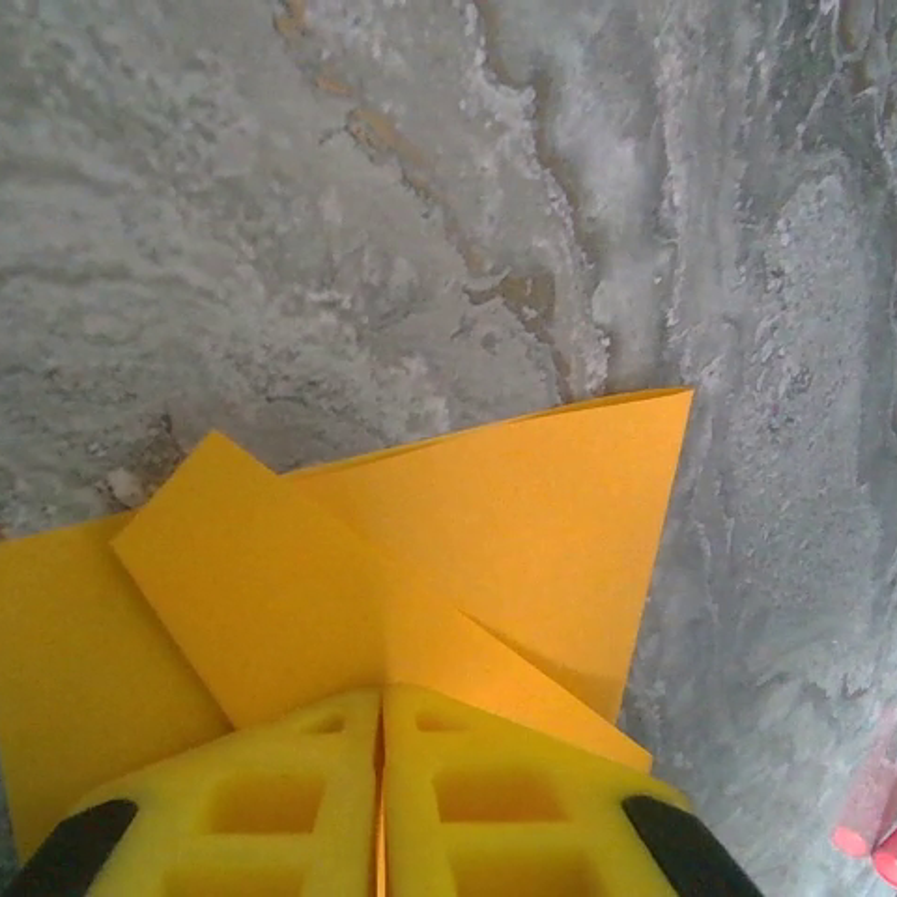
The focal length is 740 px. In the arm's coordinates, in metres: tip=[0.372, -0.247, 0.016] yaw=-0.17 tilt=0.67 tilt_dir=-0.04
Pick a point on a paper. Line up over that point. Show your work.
Paper: at (503, 524)
Going straight down, the gripper lands at: (371, 724)
Error right in the picture ~ 0.019 m
Error up in the picture ~ 0.024 m
Picture right, in the arm's axes = (cos(yaw), sin(yaw)) = (cos(-0.17), sin(-0.17)) = (0.986, -0.169)
Picture up, in the arm's axes = (-sin(yaw), cos(yaw)) = (0.169, 0.986)
Move = error right * picture right + error up * picture up = 0.019 * (0.986, -0.169) + 0.024 * (0.169, 0.986) = (0.023, 0.020) m
Target = tip + move = (0.372, -0.247) + (0.023, 0.020) = (0.395, -0.227) m
Length of the move = sqrt(0.023**2 + 0.020**2) = 0.030 m
Lined up before the move (within 0.02 m)? 0.030 >= 0.02, so no
